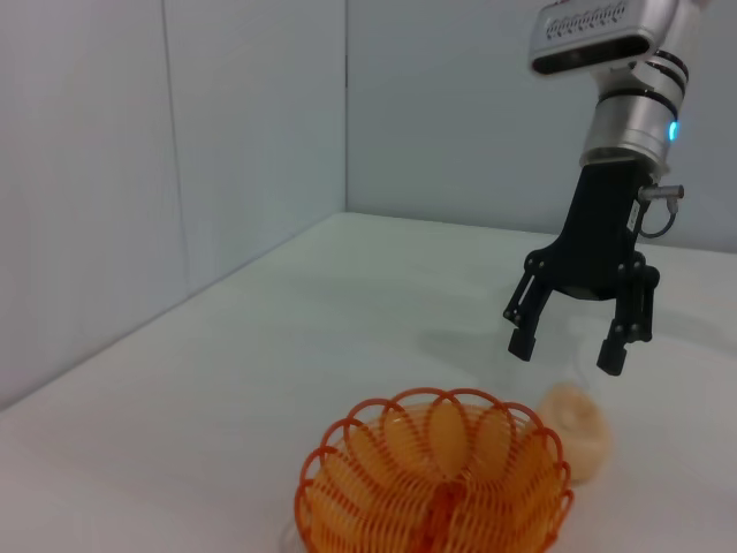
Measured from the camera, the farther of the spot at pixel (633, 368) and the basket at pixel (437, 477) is the spot at pixel (633, 368).
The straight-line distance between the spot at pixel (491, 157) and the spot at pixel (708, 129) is 26 cm.
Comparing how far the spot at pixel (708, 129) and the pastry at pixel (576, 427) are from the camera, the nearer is the pastry at pixel (576, 427).
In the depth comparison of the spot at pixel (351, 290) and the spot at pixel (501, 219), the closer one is the spot at pixel (351, 290).
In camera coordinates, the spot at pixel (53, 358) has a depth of 55 cm.
